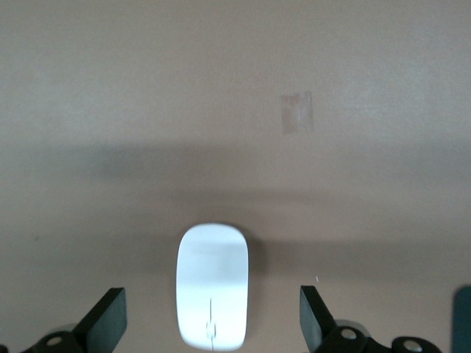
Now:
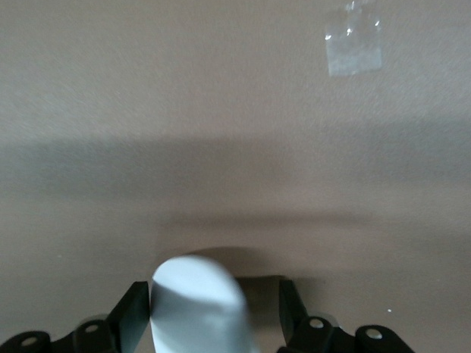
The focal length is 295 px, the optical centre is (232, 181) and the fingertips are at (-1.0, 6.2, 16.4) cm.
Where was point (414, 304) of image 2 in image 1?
[341, 266]
